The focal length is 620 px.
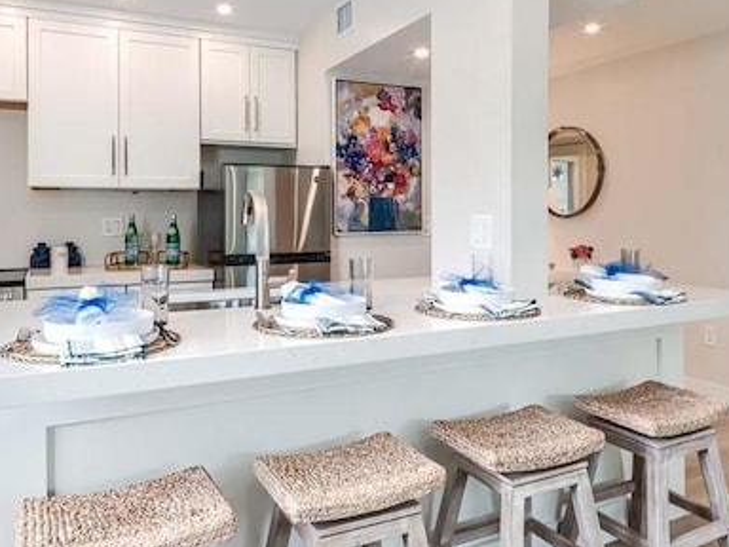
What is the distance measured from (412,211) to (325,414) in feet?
7.56

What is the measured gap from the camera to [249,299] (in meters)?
2.41

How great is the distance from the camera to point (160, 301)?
1636 mm

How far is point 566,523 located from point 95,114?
10.1ft

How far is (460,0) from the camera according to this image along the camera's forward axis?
7.44 ft

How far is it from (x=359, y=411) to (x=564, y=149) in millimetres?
3604

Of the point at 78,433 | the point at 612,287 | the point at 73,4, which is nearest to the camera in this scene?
the point at 78,433

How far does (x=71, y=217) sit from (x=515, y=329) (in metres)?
3.06

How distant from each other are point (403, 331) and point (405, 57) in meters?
2.06

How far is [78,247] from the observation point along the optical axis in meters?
3.80

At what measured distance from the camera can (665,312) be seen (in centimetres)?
203

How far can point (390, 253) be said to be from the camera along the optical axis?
3.89 m

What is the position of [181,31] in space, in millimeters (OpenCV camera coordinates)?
(-1099, -1455, 3572)

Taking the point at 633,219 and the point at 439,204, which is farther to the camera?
the point at 633,219

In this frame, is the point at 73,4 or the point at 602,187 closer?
the point at 73,4

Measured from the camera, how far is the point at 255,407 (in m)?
1.71

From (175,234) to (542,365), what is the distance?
2573 millimetres

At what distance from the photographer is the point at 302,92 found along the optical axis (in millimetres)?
3853

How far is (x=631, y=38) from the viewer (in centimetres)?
386

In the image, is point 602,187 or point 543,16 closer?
point 543,16

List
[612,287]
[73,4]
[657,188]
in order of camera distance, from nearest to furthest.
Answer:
[612,287], [73,4], [657,188]

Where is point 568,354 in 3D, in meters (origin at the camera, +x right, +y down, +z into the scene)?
(0.72, 0.28, 2.21)

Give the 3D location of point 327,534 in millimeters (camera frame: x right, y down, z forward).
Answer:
(-83, 573, 1423)
